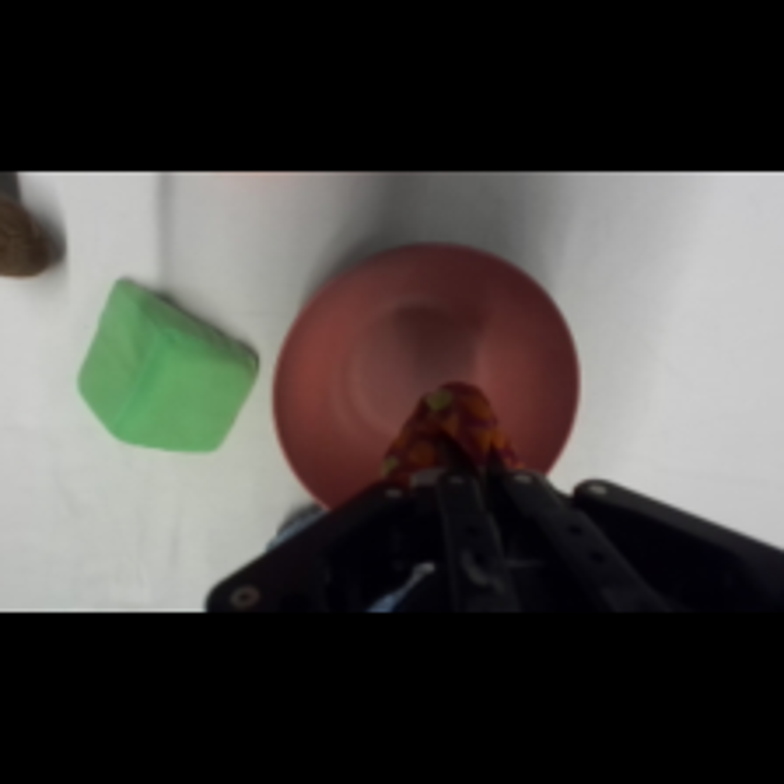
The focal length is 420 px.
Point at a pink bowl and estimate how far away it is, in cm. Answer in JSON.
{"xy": [386, 334], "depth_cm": 28.0}
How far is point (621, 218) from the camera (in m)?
0.275
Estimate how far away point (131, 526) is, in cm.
31.2
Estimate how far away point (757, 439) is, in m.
0.332
